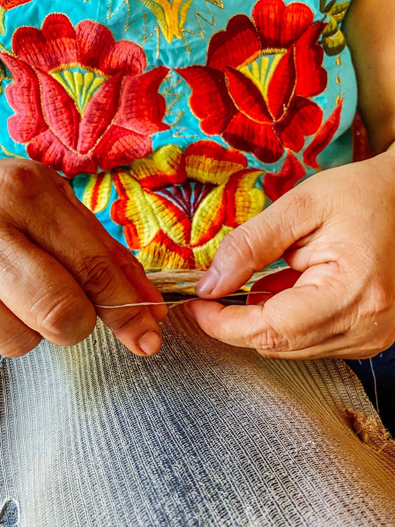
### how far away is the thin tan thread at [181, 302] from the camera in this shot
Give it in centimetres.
That's 27.7cm.

